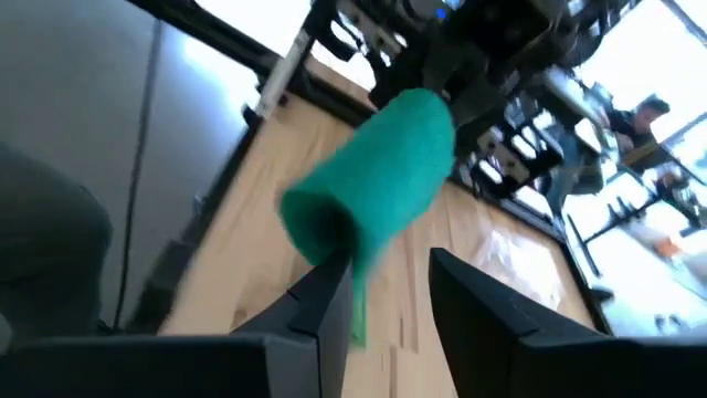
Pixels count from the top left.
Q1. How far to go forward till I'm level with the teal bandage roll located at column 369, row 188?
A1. 0.009 meters from the fingertips.

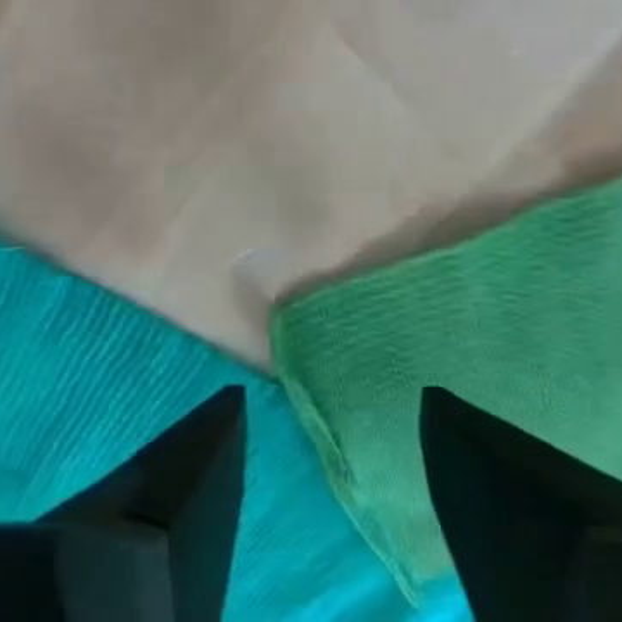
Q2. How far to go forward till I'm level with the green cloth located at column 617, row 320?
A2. 0.025 meters from the fingertips.

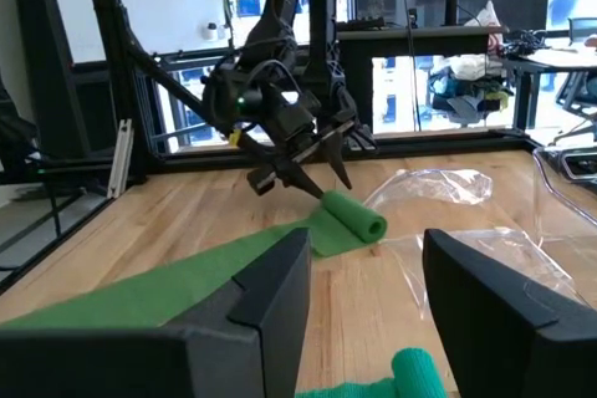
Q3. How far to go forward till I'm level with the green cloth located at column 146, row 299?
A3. 0.234 meters from the fingertips.

